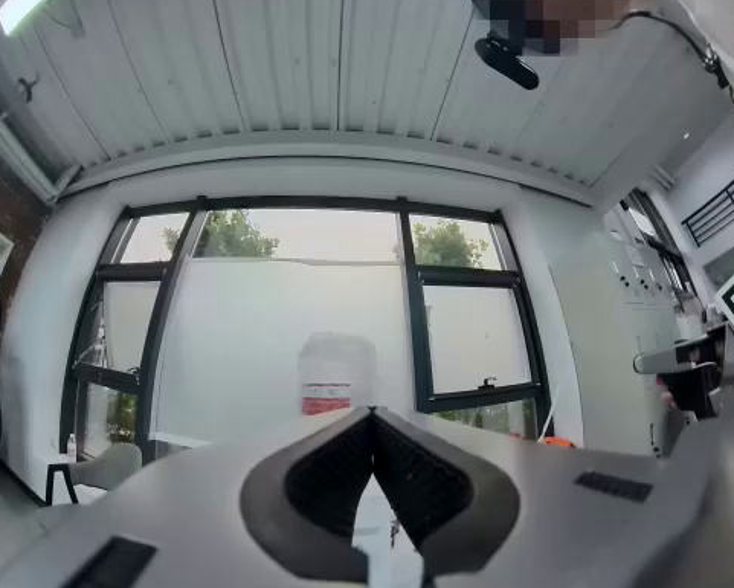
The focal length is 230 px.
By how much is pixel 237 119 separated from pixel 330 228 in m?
1.087

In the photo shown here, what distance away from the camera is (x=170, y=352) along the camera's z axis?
3.937 ft

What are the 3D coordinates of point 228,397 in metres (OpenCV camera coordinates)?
(-0.807, 0.602, 1.150)

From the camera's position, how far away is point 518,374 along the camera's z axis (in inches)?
52.52

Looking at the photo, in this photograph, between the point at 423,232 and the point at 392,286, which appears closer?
the point at 392,286

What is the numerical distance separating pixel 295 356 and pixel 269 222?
1049 millimetres

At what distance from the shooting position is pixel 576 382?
1039 mm

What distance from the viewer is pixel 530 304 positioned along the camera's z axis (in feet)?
4.841

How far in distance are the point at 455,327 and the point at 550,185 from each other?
5.353 feet

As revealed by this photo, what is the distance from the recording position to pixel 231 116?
1.277 metres

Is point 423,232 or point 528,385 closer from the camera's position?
point 528,385

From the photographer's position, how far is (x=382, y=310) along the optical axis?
144.6cm

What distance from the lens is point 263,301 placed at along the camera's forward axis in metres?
1.397

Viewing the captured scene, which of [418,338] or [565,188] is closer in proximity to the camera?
[418,338]

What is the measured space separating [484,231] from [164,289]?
251.4 centimetres

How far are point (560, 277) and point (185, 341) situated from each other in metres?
2.465

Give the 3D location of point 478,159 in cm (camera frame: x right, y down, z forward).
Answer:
(86.7, -105.4, 154.9)

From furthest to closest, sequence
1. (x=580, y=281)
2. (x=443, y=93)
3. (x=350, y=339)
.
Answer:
1. (x=443, y=93)
2. (x=580, y=281)
3. (x=350, y=339)

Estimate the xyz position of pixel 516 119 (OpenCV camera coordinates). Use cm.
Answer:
(113.4, -133.2, 132.1)

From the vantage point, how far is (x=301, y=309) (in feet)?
4.596

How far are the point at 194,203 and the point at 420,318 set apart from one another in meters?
1.968

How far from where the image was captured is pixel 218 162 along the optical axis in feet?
4.683

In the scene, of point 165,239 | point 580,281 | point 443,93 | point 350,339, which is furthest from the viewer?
point 165,239
